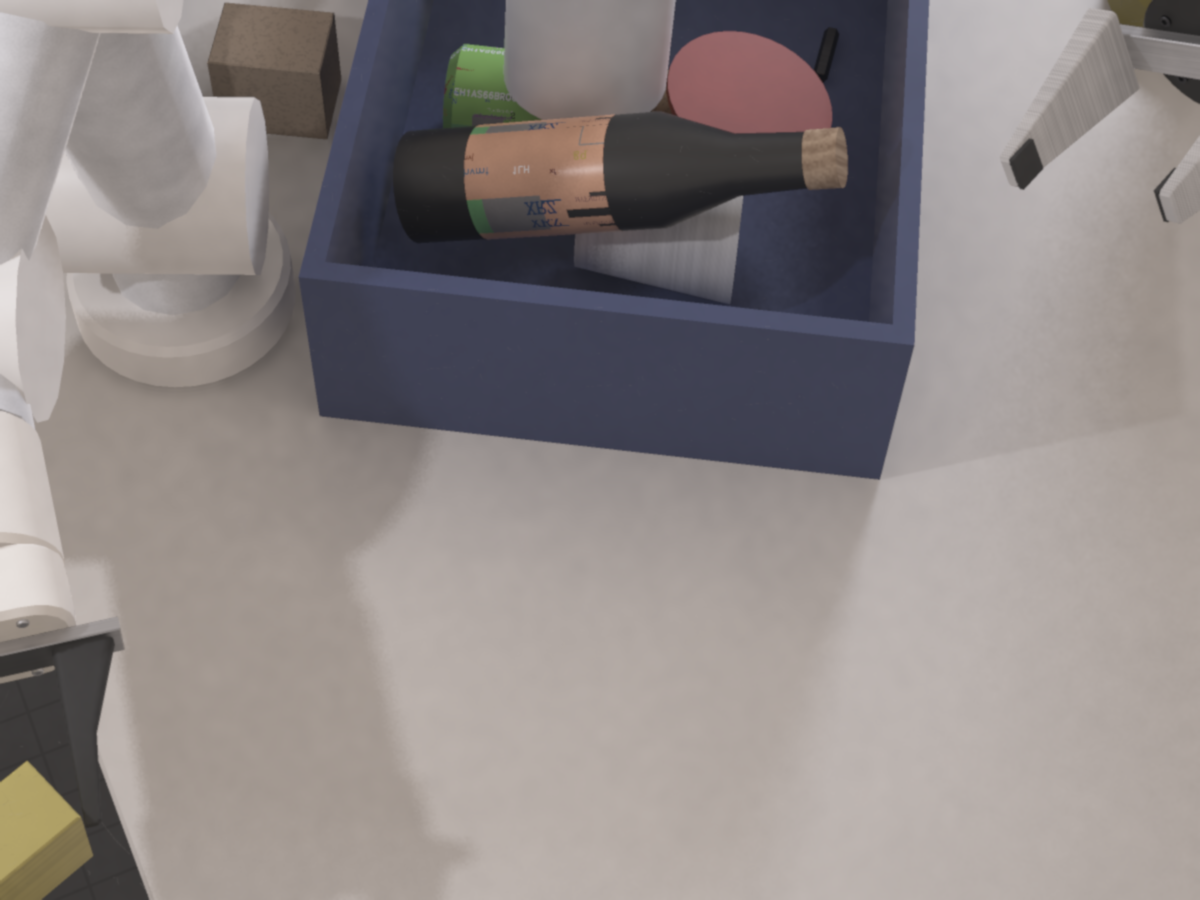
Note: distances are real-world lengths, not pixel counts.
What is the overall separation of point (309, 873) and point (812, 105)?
1.636ft

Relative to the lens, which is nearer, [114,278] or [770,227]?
[114,278]

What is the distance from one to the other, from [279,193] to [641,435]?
0.270 metres

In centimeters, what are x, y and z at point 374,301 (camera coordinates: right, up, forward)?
(-11.1, 7.3, 102.7)

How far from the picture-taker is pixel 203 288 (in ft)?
3.606

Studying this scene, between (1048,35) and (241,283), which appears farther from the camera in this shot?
(1048,35)

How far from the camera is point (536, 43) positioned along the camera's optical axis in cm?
108.3

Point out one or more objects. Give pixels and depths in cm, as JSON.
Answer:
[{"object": "box", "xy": [279, 65], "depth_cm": 118.0}]

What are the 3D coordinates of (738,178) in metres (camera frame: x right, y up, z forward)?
(0.070, 0.136, 1.050)

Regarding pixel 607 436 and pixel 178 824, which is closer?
pixel 178 824

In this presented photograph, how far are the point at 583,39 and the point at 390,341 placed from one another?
0.184 metres

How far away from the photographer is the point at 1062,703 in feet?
3.396

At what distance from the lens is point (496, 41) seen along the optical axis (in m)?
1.269

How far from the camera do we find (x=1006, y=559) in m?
1.080

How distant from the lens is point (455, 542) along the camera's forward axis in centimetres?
107.7

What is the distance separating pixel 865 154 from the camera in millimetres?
1227

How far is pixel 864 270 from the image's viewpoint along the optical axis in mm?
1179

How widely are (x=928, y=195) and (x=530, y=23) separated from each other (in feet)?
0.900
